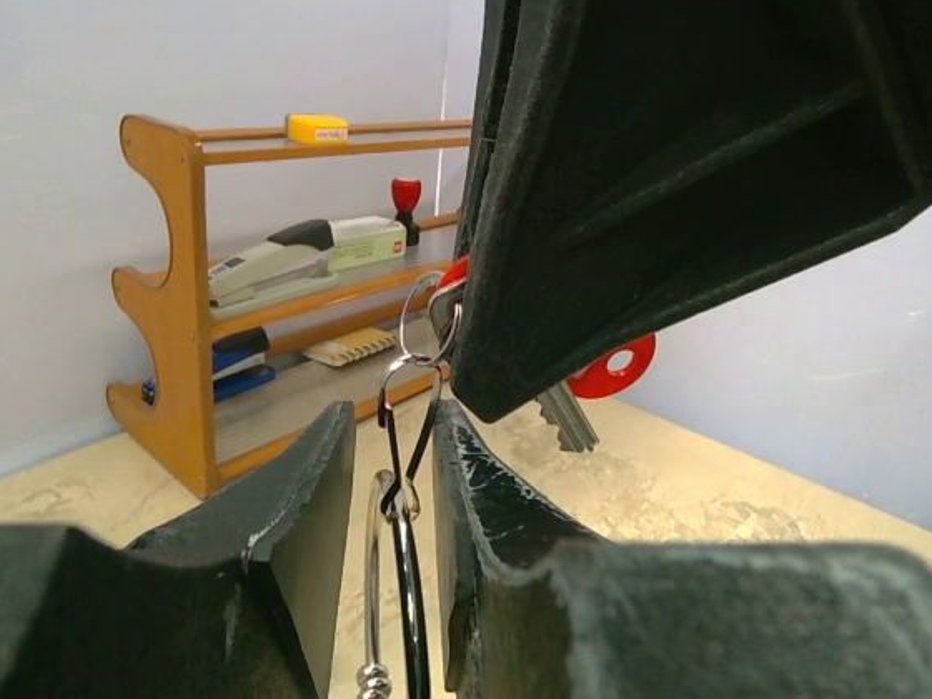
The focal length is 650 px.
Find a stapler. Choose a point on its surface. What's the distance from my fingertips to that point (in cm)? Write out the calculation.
Where the fingertips would meet: at (393, 414), depth: about 14.8 cm
Stapler: at (285, 267), depth: about 58.0 cm
Ahead = object depth - fingertip depth = 58.0 - 14.8 = 43.2 cm
Right of the fingertips: about -12.1 cm
Down from the fingertips: about -5.9 cm
Distance = sqrt(ahead^2 + right^2 + down^2) = sqrt(43.2^2 + (-12.1)^2 + (-5.9)^2) = 45.2 cm
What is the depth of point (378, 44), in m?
0.78
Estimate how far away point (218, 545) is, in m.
0.07
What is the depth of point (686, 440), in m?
0.68
